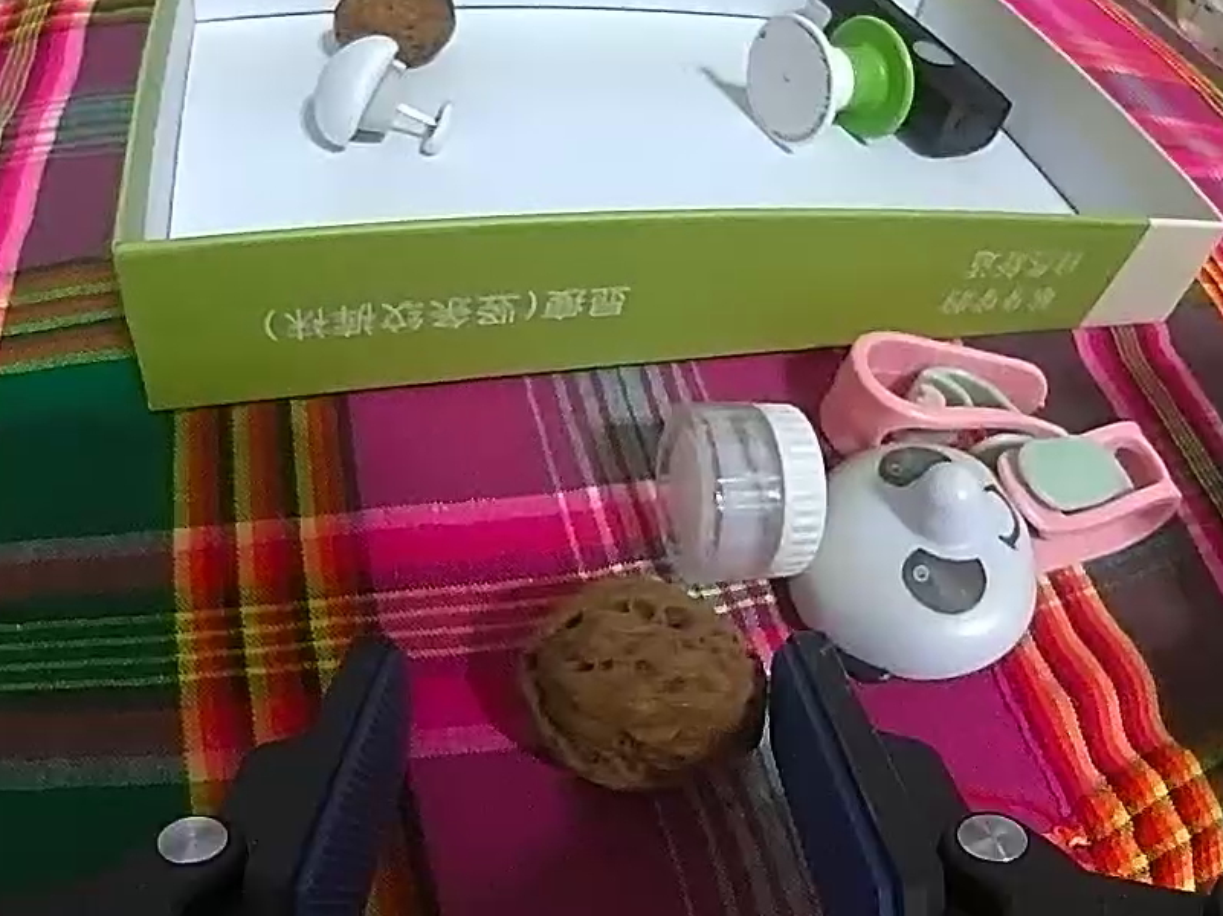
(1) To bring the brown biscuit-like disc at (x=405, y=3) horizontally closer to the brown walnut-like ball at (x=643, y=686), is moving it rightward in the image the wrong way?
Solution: No
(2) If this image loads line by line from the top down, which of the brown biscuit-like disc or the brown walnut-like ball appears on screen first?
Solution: The brown biscuit-like disc
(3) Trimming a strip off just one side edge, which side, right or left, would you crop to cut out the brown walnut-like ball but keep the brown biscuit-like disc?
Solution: Right
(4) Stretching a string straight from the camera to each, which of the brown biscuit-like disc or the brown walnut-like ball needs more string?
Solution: The brown biscuit-like disc
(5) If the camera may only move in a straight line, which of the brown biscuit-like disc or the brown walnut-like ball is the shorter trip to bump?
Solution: The brown walnut-like ball
